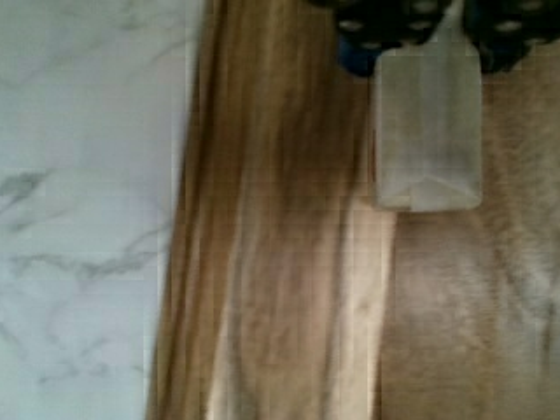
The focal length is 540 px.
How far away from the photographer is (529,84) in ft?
0.652

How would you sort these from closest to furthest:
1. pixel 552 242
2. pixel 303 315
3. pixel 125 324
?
pixel 552 242 → pixel 303 315 → pixel 125 324

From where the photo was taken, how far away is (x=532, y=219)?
19.7cm

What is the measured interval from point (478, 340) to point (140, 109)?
0.582 feet

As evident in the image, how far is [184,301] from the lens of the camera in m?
0.230

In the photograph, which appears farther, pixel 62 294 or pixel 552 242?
pixel 62 294

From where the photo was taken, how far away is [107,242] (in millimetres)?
256

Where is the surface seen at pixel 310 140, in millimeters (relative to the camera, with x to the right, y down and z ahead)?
(13, -28, 220)

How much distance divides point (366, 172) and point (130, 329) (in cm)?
12.9

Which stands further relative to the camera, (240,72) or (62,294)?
(62,294)

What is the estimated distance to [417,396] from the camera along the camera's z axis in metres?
0.205

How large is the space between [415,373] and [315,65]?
0.423 ft

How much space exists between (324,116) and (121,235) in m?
0.110

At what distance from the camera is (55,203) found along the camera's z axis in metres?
0.264

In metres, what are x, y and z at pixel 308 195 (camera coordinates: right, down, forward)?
(0.012, -0.006, 0.219)

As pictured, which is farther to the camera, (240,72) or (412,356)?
(240,72)

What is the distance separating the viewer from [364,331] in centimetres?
21.1

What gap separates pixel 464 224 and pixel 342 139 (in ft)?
0.193

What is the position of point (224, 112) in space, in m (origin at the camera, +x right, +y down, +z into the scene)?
(-0.023, -0.041, 0.232)

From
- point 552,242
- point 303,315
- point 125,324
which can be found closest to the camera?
point 552,242

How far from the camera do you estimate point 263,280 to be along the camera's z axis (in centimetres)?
22.2

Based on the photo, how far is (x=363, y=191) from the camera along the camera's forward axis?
21.4 centimetres

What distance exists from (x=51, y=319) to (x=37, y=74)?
0.118m
